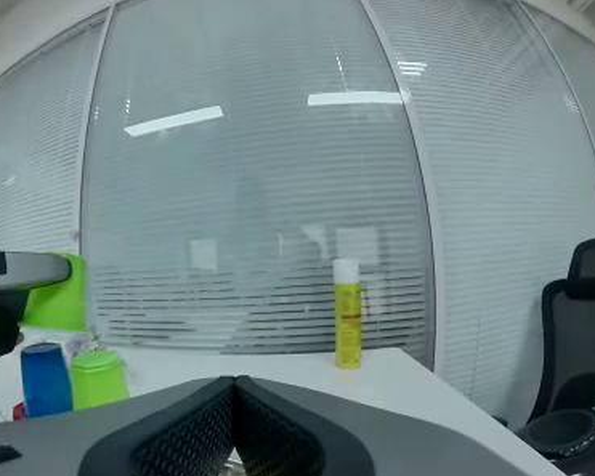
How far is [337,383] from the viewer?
16.66 inches

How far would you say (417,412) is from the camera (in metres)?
0.307

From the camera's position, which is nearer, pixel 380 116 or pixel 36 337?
pixel 36 337

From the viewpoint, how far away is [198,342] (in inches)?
23.41

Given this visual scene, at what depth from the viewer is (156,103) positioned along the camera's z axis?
0.666 metres

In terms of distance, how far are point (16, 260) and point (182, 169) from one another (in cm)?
59.4

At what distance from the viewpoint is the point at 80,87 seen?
0.662 m

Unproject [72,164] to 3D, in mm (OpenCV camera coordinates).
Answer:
(-783, -288, 622)

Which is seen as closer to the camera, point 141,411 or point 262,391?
point 141,411

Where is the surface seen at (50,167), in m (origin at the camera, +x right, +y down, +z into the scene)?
(-0.919, -0.299, 0.616)

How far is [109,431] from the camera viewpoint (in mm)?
43

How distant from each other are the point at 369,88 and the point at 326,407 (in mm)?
844

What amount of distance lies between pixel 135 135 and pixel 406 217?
861 mm

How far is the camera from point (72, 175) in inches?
24.29

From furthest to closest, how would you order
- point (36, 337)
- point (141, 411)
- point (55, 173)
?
point (55, 173) > point (36, 337) > point (141, 411)

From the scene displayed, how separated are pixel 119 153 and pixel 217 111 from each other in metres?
0.353

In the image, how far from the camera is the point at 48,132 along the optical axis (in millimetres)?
632

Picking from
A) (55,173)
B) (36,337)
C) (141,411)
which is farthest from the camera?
(55,173)

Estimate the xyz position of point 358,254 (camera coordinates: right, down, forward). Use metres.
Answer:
(0.161, 0.041, 0.645)

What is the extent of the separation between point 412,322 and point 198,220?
0.655 m

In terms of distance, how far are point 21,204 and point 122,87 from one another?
0.641 m

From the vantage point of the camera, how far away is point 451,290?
64.3cm

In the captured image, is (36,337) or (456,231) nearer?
(36,337)
